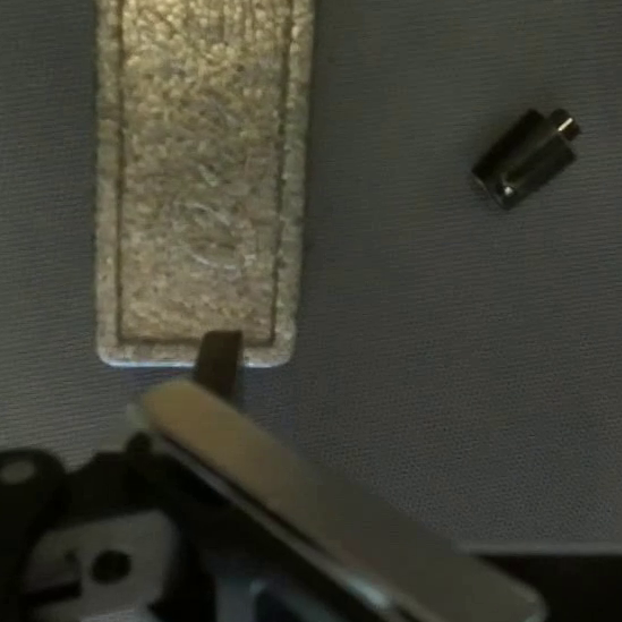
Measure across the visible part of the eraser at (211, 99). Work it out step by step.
True size ≈ 5.0 cm
Opposite edges: (97, 99), (309, 100)
Size in pixels = √((309 − 97)² + (100 − 99)²) = 212 px
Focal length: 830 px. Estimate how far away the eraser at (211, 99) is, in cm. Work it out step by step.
Distance = focal length × true size / size in pixels = 830 × 5.0 / 212 = 19.6 cm
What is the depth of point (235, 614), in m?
0.095
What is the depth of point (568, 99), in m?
0.230
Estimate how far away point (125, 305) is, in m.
0.210
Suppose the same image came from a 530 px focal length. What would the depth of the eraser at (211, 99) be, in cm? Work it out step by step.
Distance = focal length × true size / size in pixels = 530 × 5.0 / 212 = 12.5 cm
